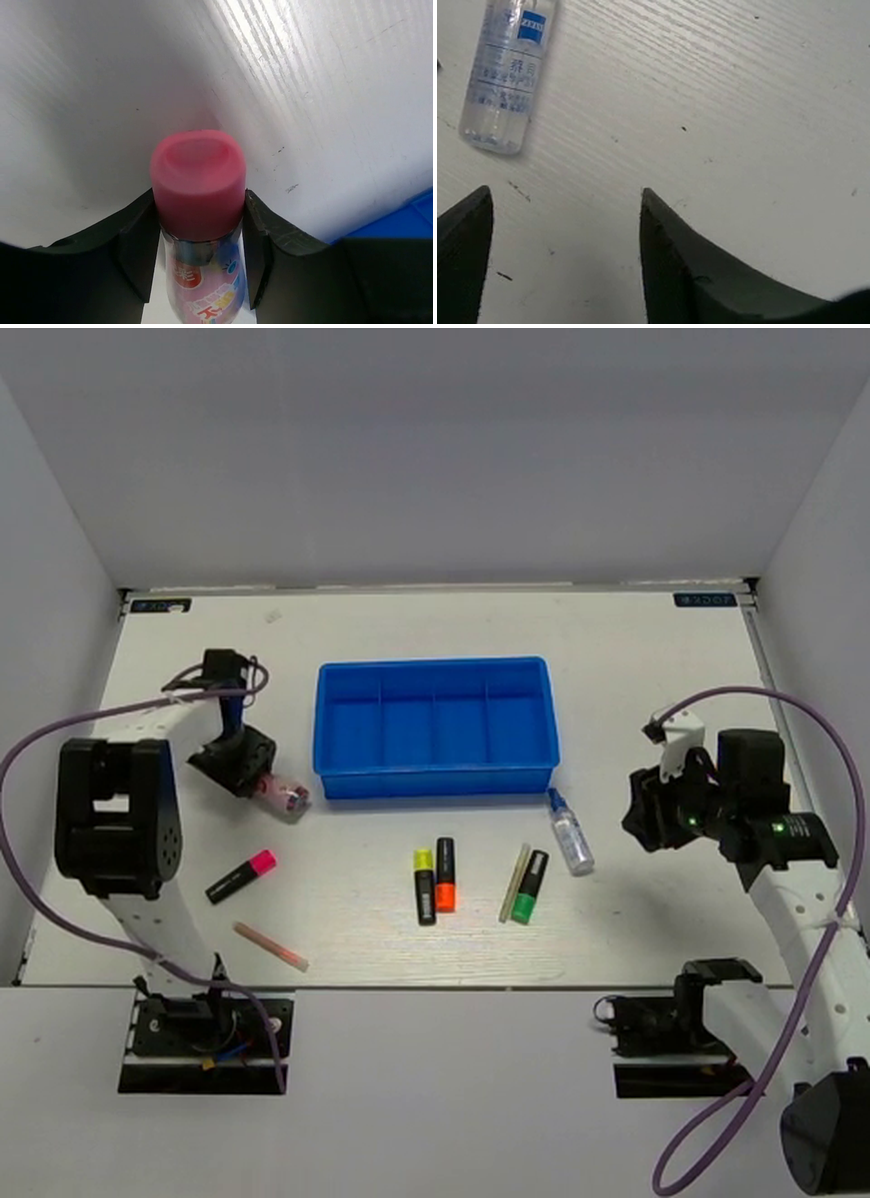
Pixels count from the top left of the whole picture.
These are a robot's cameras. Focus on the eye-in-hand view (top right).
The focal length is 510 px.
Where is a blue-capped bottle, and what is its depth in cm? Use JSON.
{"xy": [510, 57], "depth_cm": 23.8}
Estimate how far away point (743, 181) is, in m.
0.262
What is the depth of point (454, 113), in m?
0.273
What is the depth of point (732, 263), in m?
0.091
